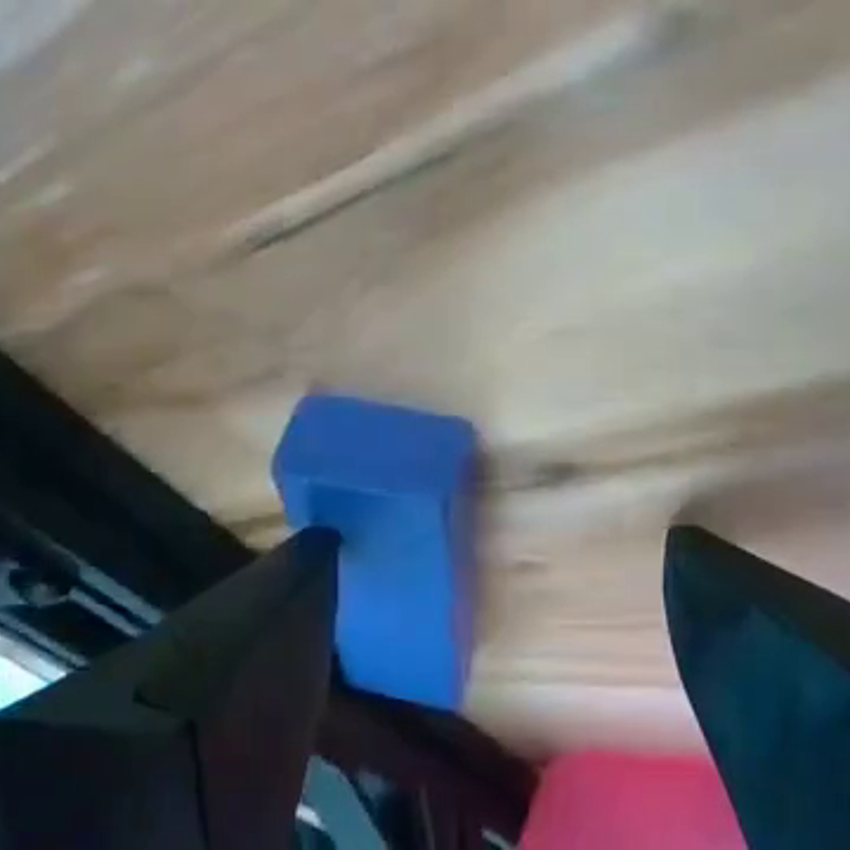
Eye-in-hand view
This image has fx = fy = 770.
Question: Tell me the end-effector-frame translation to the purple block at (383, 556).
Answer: 0.018 m to the left, 0.004 m up, 0.004 m back

